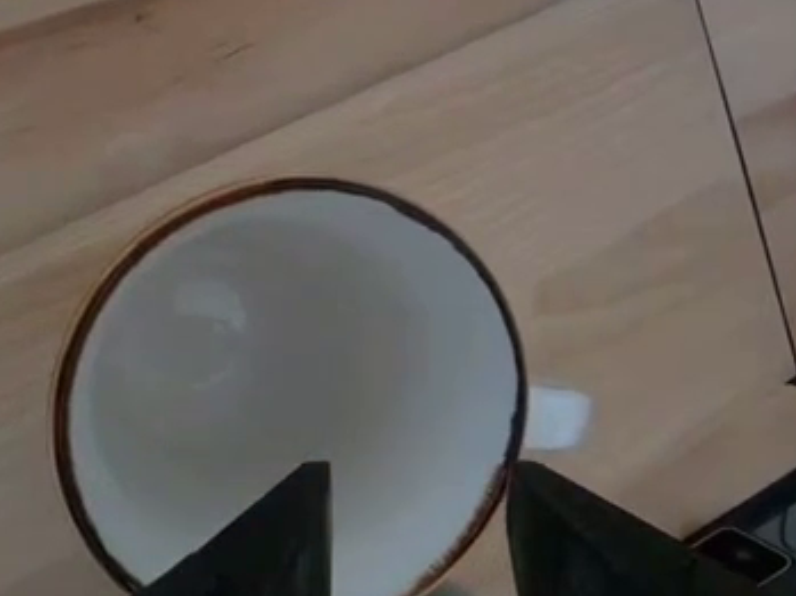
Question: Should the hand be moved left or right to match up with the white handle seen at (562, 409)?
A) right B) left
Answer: A

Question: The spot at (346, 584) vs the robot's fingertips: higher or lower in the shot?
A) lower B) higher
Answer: A

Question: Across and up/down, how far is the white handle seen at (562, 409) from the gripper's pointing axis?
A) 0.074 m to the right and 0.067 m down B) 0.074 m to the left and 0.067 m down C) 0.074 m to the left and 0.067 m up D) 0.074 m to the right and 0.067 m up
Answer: A

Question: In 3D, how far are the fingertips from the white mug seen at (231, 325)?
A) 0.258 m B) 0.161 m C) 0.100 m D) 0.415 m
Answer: B

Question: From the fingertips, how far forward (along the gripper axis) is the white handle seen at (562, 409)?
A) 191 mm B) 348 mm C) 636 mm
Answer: A

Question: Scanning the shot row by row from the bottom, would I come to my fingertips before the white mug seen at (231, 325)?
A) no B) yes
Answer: B

